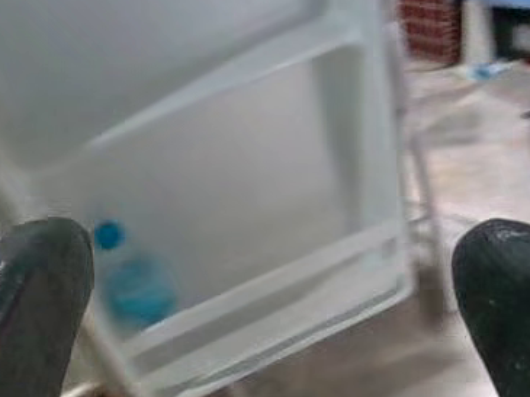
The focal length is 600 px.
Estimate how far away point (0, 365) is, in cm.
6.6
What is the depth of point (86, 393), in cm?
81.1
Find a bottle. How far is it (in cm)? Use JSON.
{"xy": [135, 278], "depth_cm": 64.1}
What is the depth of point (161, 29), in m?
0.544
